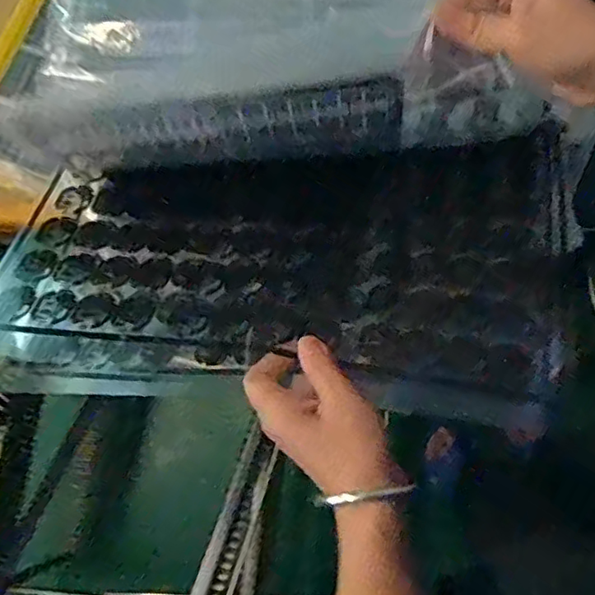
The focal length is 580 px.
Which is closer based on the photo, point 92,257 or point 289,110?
point 289,110

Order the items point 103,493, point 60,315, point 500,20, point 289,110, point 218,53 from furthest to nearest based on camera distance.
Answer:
point 103,493 > point 218,53 > point 60,315 > point 289,110 > point 500,20

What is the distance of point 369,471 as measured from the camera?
1.052 ft

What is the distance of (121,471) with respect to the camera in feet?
3.922

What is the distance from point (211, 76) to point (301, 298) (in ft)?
0.783

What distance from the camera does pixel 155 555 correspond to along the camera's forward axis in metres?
1.142

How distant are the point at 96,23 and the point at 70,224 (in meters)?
0.207

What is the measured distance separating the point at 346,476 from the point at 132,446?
981 millimetres

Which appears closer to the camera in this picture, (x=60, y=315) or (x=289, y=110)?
(x=289, y=110)

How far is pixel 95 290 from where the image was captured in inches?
17.61

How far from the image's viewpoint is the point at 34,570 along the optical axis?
3.304ft

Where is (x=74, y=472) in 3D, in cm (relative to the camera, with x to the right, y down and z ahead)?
(-39.1, 31.7, 113.6)

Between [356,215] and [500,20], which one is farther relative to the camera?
[356,215]

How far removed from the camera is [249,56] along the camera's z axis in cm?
53.1

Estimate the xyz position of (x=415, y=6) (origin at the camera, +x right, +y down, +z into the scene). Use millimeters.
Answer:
(114, -274, 535)

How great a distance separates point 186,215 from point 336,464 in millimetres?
249

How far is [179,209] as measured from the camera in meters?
0.489

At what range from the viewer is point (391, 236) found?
439 millimetres

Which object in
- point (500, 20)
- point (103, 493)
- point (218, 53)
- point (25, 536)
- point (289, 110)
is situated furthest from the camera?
point (103, 493)

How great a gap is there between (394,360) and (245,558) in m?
0.656

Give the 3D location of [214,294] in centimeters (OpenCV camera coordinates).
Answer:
(-5.4, -0.3, 42.3)

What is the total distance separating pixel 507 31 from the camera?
1.081ft

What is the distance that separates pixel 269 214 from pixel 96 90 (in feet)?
0.695
